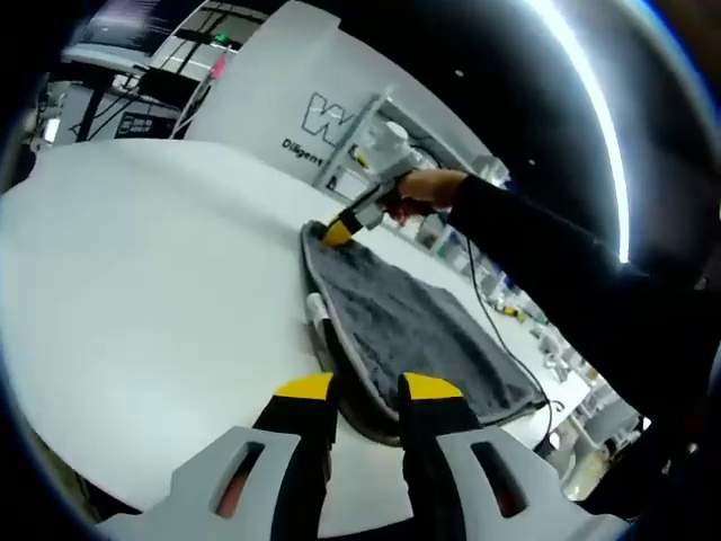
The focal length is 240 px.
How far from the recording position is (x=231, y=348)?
10.4cm

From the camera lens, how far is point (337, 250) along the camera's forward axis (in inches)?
13.06

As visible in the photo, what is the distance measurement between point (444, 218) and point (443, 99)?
5.623 feet

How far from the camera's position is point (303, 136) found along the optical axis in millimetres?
2343

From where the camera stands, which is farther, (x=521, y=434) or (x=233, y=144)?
(x=233, y=144)

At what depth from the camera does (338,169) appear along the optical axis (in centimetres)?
239.4

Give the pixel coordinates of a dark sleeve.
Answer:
(541, 248)

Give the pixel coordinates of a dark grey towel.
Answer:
(417, 327)

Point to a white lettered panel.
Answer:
(304, 124)

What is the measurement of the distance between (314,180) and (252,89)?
4.509 feet

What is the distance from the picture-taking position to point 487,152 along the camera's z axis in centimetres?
304.5

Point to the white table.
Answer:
(147,271)

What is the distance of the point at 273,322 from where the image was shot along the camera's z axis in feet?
0.471

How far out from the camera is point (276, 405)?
0.074 metres

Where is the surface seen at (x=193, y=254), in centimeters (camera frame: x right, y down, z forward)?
(-12.8, -1.2, 14.5)

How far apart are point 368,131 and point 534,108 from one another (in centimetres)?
188.3

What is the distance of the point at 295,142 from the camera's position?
234.9 cm

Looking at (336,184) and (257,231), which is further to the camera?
(336,184)

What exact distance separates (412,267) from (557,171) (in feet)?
10.891

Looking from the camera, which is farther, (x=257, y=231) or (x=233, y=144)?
(x=233, y=144)

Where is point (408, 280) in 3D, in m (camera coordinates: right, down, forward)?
(0.068, 0.016, 0.368)
